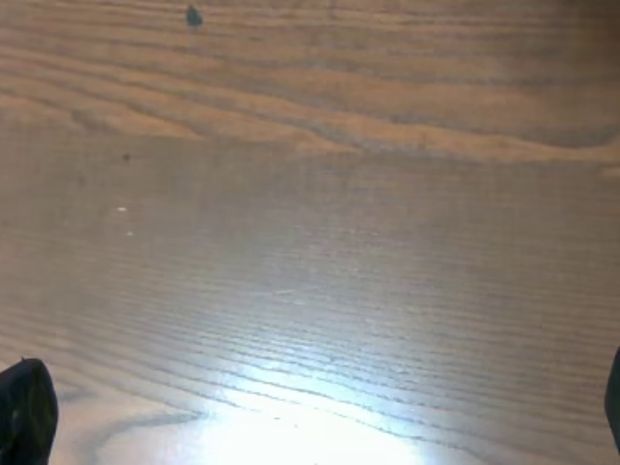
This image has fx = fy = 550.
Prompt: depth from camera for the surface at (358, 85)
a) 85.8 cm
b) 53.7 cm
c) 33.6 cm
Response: c)

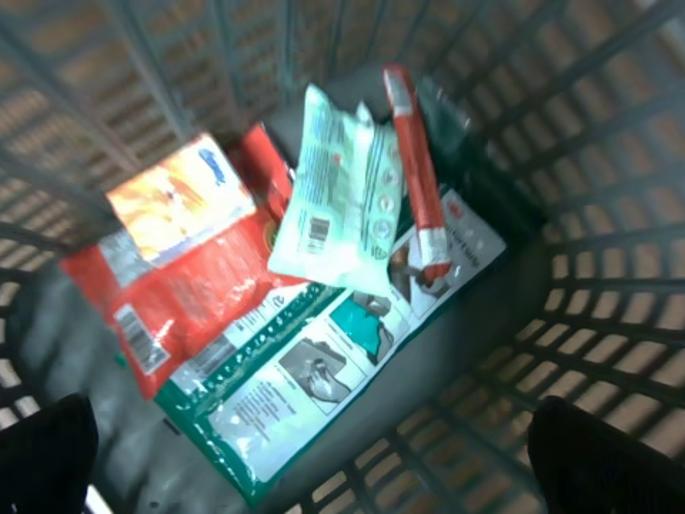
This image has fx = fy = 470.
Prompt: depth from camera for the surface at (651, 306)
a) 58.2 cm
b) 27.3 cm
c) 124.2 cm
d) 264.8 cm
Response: b)

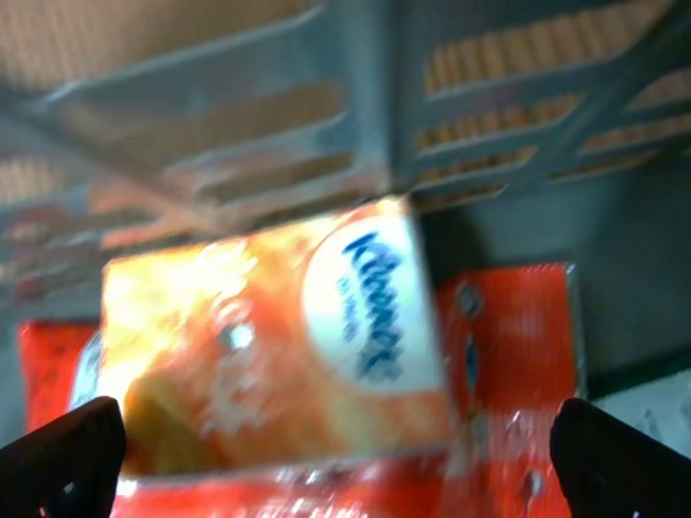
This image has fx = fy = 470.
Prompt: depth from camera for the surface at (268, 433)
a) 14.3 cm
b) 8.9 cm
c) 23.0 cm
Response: b)

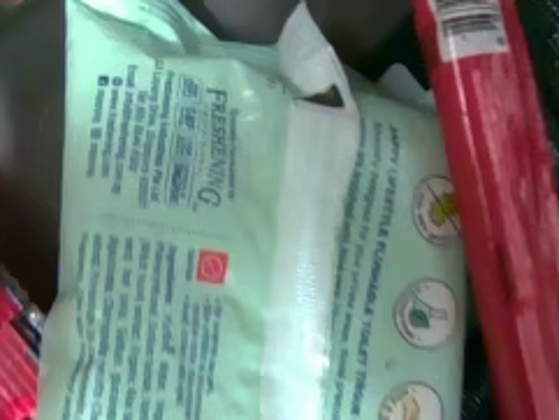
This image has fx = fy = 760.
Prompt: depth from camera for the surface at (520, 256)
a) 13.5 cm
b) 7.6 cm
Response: a)

